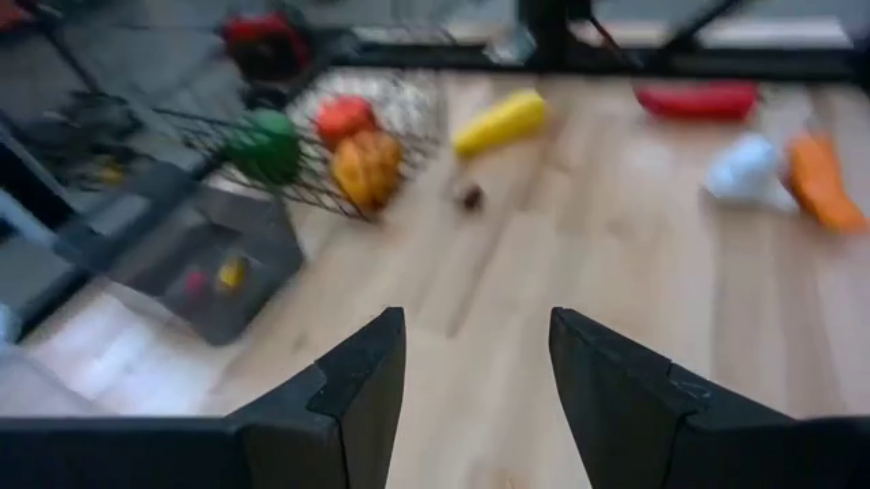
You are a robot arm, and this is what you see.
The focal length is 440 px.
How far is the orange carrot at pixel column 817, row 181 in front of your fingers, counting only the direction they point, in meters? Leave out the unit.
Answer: 0.267
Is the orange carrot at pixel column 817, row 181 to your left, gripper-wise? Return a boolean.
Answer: False
